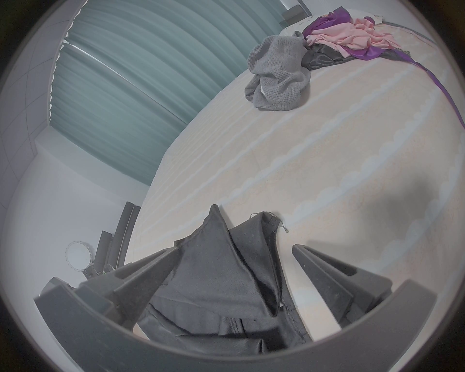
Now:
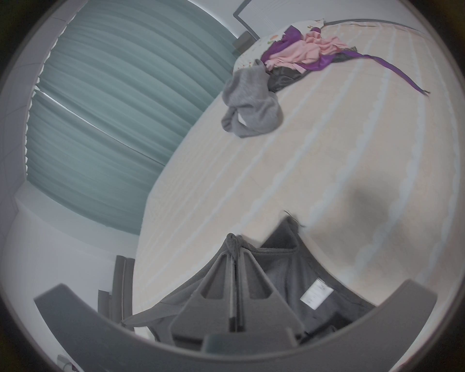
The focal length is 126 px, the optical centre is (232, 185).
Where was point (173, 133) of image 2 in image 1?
[203, 95]
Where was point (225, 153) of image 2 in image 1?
[240, 123]
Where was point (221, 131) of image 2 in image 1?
[244, 99]
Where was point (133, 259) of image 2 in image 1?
[139, 208]
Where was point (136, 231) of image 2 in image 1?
[148, 182]
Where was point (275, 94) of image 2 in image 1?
[309, 71]
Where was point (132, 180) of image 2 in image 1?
[154, 134]
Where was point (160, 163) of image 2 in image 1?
[184, 122]
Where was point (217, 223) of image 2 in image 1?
[209, 191]
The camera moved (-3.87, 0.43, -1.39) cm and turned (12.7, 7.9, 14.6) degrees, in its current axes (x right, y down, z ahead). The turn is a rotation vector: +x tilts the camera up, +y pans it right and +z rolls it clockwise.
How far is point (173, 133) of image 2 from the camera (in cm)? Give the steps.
In image 1: (203, 95)
Lens distortion: too large to triangulate
Estimated depth ≈ 127.9 cm
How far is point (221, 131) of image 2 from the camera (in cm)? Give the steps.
In image 1: (244, 99)
Lens distortion: too large to triangulate
Estimated depth ≈ 45.2 cm
